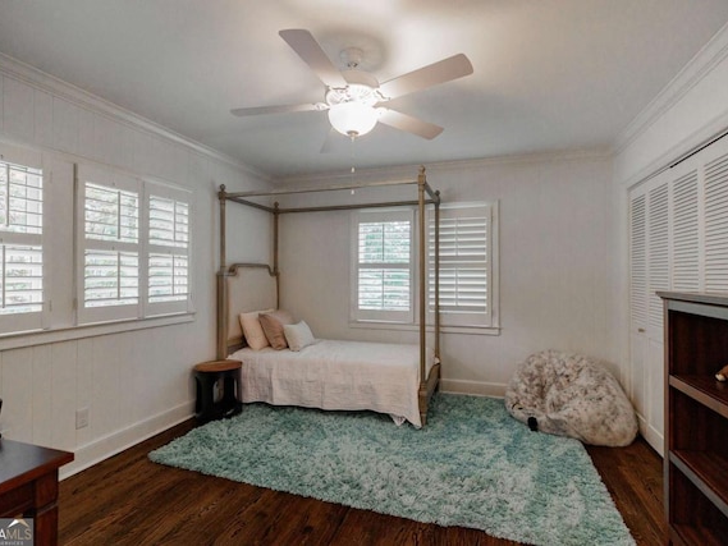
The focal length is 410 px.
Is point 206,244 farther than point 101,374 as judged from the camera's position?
Yes

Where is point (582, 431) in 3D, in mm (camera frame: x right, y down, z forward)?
(1662, 1206, 3113)

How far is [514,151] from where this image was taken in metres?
3.95

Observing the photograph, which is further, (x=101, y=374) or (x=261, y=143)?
(x=261, y=143)

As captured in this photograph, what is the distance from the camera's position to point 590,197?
3.95 meters

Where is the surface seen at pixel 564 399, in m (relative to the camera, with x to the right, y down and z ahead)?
(1.68, 1.06, 3.42)

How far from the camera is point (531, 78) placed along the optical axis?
249 centimetres

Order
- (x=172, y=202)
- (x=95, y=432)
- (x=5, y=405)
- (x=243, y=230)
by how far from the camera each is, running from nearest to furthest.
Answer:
(x=5, y=405) → (x=95, y=432) → (x=172, y=202) → (x=243, y=230)

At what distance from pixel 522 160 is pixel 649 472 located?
112 inches

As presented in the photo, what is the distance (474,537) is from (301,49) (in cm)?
244

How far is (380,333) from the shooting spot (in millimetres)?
4623

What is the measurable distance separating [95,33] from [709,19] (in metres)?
2.96

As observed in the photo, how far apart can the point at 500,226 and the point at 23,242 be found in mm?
3872

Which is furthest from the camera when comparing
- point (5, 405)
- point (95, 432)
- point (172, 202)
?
point (172, 202)

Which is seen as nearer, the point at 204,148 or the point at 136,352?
the point at 136,352

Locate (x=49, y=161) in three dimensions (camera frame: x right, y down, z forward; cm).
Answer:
(-193, -68, 249)

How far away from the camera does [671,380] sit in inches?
68.0

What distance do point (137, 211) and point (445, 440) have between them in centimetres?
293

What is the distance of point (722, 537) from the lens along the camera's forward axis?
5.35 feet

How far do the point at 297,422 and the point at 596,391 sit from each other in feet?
8.10

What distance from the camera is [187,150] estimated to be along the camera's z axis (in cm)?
359

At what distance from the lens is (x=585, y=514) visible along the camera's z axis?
7.19 ft

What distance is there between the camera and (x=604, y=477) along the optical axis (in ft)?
8.60
